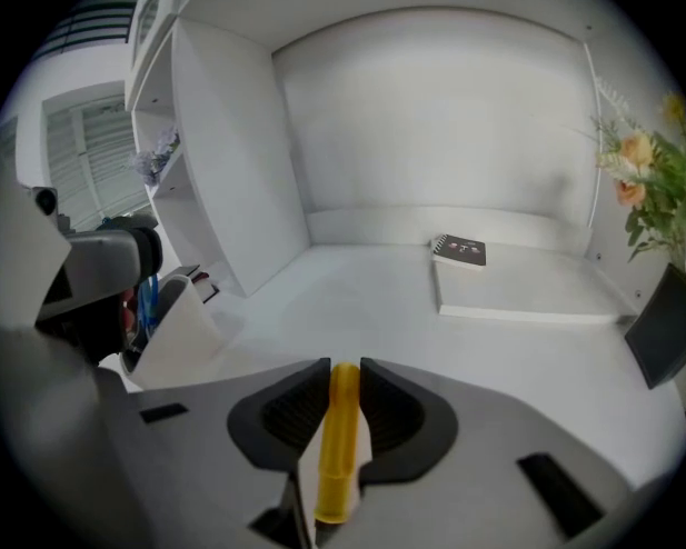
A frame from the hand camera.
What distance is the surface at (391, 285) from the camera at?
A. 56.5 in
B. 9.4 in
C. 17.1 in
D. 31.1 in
B
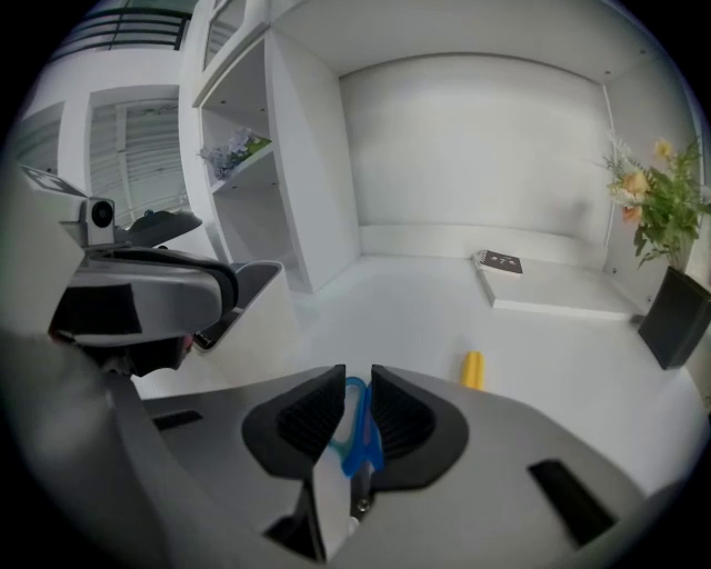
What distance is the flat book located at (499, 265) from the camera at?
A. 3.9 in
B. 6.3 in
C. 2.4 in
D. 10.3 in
D
